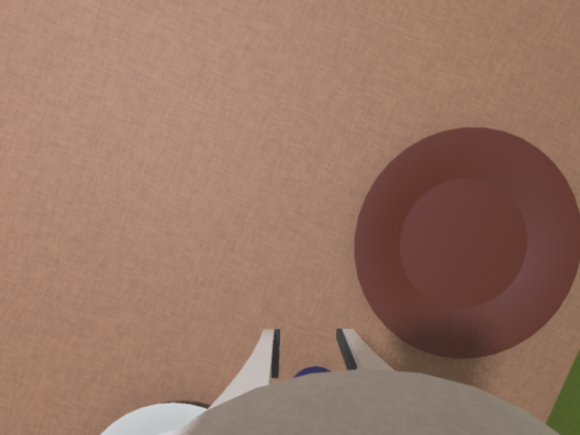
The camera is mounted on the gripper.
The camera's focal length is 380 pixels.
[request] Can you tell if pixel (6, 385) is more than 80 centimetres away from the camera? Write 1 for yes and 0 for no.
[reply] 0
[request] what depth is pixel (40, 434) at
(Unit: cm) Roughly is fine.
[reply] Depth: 41 centimetres.
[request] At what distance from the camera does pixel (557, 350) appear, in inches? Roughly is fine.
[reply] It's roughly 17 inches from the lens.
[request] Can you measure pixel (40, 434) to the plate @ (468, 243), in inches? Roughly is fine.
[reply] I get 20 inches.
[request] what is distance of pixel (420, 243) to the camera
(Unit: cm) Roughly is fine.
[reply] Somewhere near 41 centimetres.
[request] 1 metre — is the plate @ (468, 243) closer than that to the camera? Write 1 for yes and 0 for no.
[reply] 1
